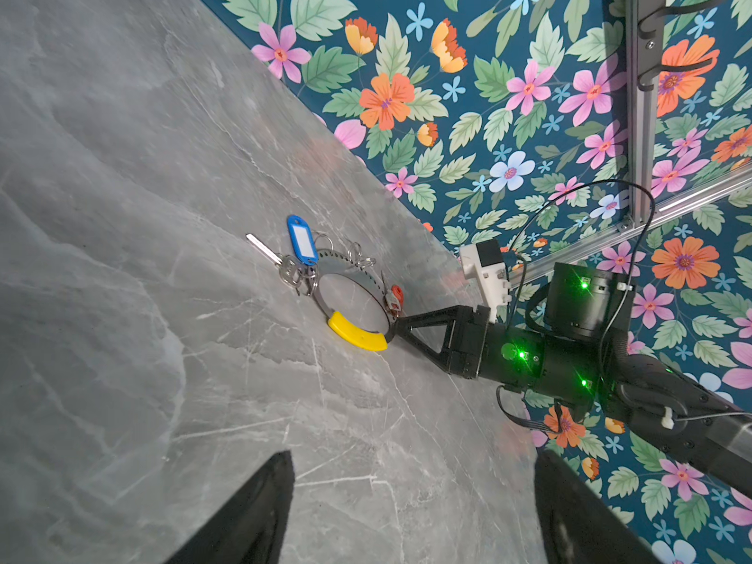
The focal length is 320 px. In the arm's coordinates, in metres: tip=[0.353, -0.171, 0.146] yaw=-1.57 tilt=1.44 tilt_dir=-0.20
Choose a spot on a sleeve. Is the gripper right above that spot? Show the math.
Sleeve: pixel (358, 335)
Spot straight below the gripper: (169, 547)
Gap right in the picture ≈ 0.076 m
Gap up in the picture ≈ 0.165 m
Picture right, in the arm's axes = (cos(yaw), sin(yaw)) = (cos(-1.57), sin(-1.57)) = (0.001, -1.000)
Picture up, in the arm's axes = (-sin(yaw), cos(yaw)) = (1.000, 0.001)
Move = gap right × picture right + gap up × picture up = 0.076 × (0.001, -1.000) + 0.165 × (1.000, 0.001) = (0.165, -0.076) m
Goal = tip + move = (0.353, -0.171) + (0.165, -0.076) = (0.518, -0.247) m
Distance to move = √(0.165² + (-0.076)²) = 0.182 m
Lined up (within 0.02 m)? 0.182 ≥ 0.02, so no
